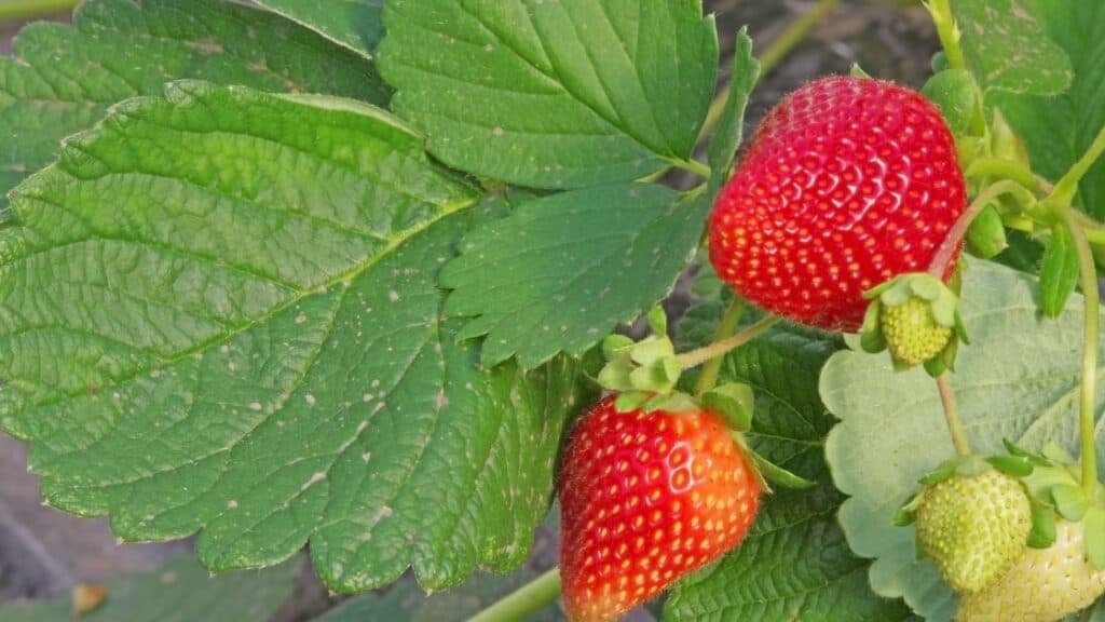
**What does the large red strawberry @ 837,201 measure across?**
3.6 cm.

**Before I do anything, I need to know how wide the small green strawberry @ 972,523 is.**
1.5 cm.

